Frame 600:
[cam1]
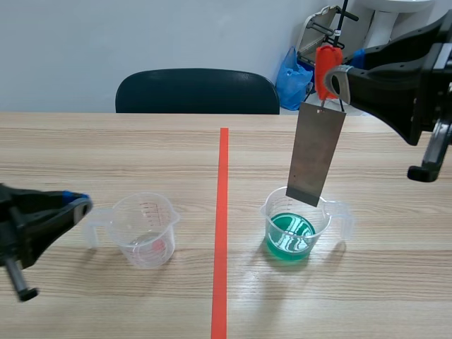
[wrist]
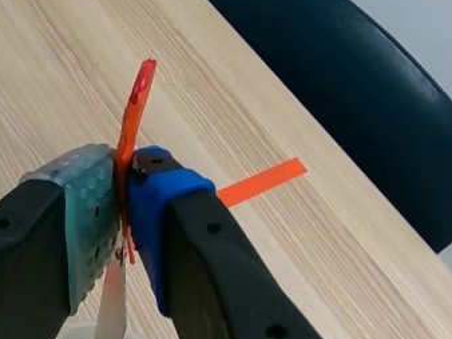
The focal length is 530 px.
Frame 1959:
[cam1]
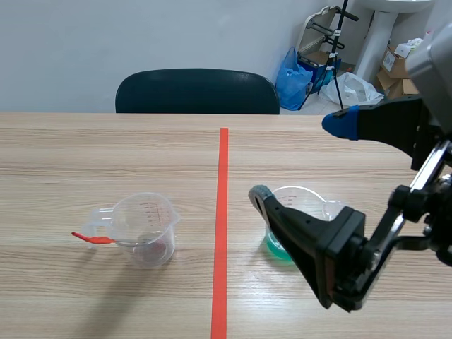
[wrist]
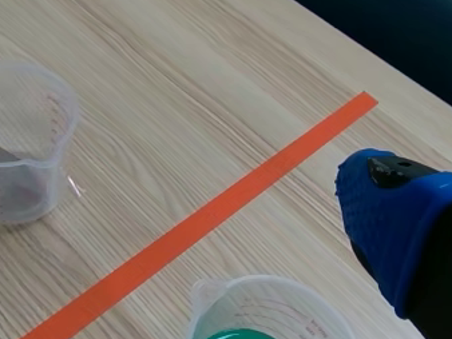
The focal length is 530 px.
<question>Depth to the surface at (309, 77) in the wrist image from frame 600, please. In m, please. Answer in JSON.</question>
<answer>{"estimate_m": 0.638}</answer>
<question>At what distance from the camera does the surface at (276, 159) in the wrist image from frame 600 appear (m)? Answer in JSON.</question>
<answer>{"estimate_m": 0.546}</answer>
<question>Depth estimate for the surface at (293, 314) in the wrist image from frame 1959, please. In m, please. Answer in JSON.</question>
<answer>{"estimate_m": 0.305}</answer>
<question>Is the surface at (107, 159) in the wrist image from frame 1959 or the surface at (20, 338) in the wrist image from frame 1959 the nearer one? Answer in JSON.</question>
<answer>{"estimate": "surface at (20, 338) in the wrist image from frame 1959"}</answer>
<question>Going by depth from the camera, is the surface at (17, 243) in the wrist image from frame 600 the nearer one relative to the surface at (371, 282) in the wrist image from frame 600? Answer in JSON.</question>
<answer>{"estimate": true}</answer>
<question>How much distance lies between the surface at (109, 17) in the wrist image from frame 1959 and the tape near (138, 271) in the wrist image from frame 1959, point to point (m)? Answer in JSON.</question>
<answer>{"estimate_m": 0.287}</answer>
